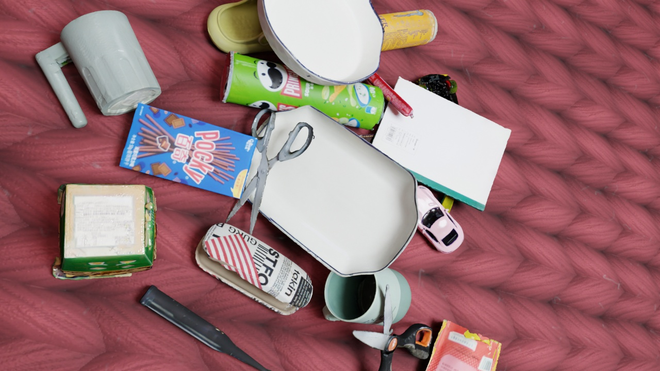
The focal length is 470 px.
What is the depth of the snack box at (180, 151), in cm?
61.7
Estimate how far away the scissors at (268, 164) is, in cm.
64.3
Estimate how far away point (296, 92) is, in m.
0.66
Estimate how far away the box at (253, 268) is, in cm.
63.4
